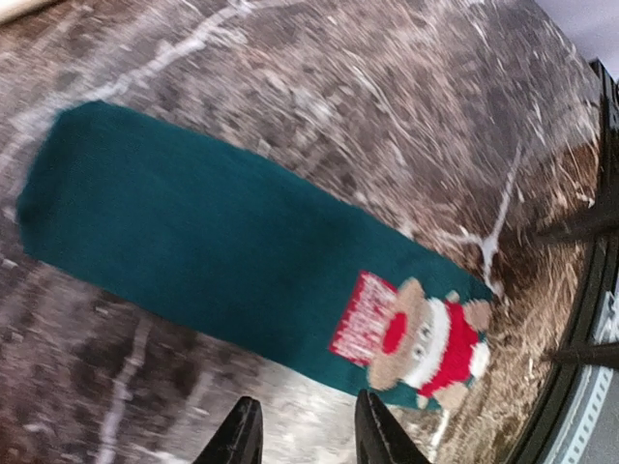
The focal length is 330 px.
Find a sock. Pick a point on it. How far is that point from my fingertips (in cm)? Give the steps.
Where the fingertips would meet: at (308, 406), depth ≈ 9.0 cm
Sock: at (193, 243), depth ≈ 13.5 cm
Forward = object depth − fingertip depth = 13.5 − 9.0 = 4.5 cm
Right of the fingertips ≈ -4.7 cm
Down from the fingertips ≈ -4.8 cm
Straight-line distance = √(forward² + right² + down²) = √(4.5² + (-4.7)² + (-4.8)²) = 8.1 cm
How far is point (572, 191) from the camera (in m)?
0.230
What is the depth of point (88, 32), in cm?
14.5
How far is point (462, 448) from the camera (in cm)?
15.9
